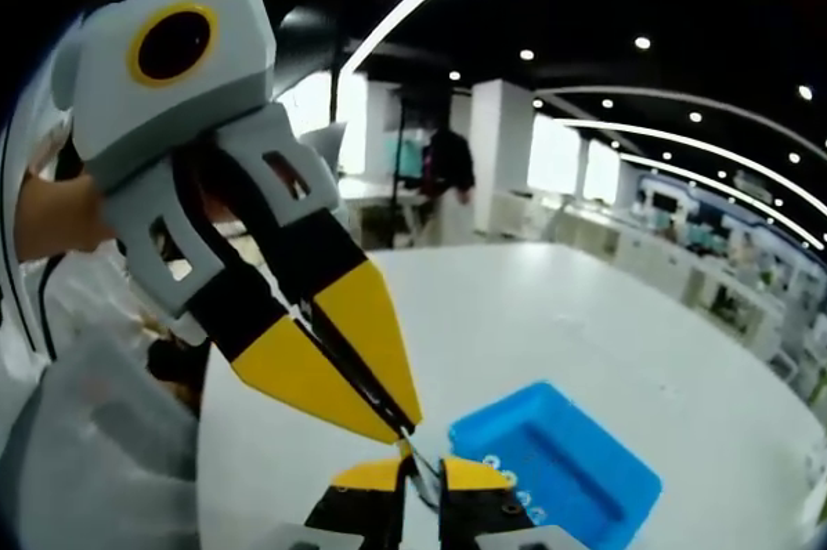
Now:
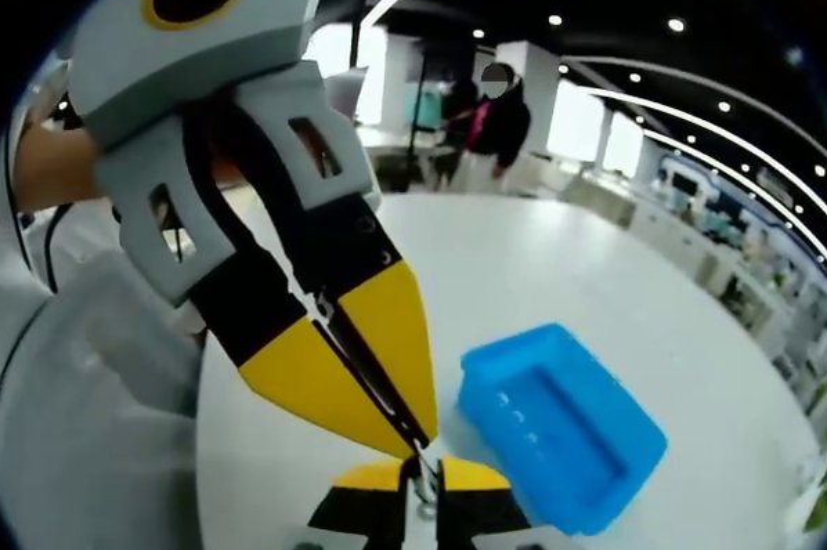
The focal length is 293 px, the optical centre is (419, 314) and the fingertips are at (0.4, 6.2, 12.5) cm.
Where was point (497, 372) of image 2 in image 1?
[487, 435]
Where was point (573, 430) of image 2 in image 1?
[566, 481]
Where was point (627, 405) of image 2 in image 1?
[619, 454]
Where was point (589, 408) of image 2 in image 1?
[582, 459]
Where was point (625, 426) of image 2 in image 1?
[619, 474]
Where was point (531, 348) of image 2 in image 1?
[520, 409]
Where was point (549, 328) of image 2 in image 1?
[537, 387]
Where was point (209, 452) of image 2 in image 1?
[210, 506]
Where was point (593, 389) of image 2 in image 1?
[585, 440]
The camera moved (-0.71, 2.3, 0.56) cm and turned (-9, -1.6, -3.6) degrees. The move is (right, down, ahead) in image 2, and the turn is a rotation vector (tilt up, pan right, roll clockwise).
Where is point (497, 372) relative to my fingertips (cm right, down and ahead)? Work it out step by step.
In image 1: (487, 435)
Lens distortion: too large to triangulate
Depth ≈ 26.3 cm
Right of the camera ≈ 7.2 cm
Down from the camera ≈ 5.5 cm
Offset = (right, down, depth) - fingertips = (7.2, 5.5, 26.3) - (0.4, 6.2, 12.5) = (6.8, -0.7, 13.8) cm
Is that point where the fingertips would close? no
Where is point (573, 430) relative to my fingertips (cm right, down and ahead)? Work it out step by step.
In image 1: (566, 481)
Lens distortion: too large to triangulate
Depth ≈ 23.2 cm
Right of the camera ≈ 14.3 cm
Down from the camera ≈ 10.9 cm
Offset = (right, down, depth) - fingertips = (14.3, 10.9, 23.2) - (0.4, 6.2, 12.5) = (13.9, 4.7, 10.7) cm
Is that point where the fingertips would close? no
